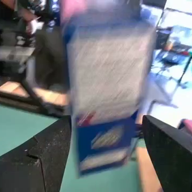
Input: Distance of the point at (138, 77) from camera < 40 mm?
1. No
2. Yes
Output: 1.
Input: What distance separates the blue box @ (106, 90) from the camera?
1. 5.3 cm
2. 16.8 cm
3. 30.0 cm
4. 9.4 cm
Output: 4.
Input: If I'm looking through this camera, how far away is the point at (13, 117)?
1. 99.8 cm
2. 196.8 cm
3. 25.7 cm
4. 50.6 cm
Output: 4.
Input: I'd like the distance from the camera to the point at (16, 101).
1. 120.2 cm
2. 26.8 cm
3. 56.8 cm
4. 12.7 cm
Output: 3.
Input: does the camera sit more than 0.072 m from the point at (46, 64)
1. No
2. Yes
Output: 2.
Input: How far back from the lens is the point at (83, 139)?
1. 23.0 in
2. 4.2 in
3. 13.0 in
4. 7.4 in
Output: 2.
